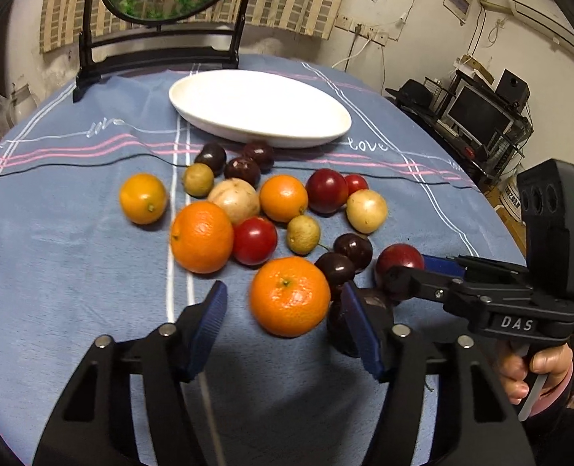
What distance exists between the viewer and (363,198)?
7.47 inches

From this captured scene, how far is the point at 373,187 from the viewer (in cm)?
25.2

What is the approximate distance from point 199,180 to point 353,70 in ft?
4.260

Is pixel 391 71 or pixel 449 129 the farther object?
pixel 391 71

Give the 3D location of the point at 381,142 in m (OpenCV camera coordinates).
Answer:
(0.152, -0.143, 0.333)

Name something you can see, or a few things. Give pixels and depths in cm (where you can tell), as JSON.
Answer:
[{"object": "black framed fish screen", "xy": [161, 24]}, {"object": "monitor", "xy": [478, 116]}, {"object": "orange", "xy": [289, 296], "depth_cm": 11.4}, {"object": "white oval plate", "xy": [260, 104], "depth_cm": 31.3}, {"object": "dark fruit", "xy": [339, 329], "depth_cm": 12.8}]

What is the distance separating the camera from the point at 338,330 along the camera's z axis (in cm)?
12.8

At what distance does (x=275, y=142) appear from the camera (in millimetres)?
220

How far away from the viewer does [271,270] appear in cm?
12.2

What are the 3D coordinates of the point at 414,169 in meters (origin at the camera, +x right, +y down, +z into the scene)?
(0.193, -0.094, 0.305)

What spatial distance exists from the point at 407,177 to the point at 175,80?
0.440 m

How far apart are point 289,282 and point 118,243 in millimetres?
126

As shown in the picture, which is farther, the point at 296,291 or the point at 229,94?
the point at 229,94

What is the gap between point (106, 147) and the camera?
18.8cm

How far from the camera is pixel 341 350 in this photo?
12.9 centimetres

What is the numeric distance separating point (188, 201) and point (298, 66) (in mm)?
554

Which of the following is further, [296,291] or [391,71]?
[391,71]

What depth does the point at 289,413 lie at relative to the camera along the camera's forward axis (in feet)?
0.333
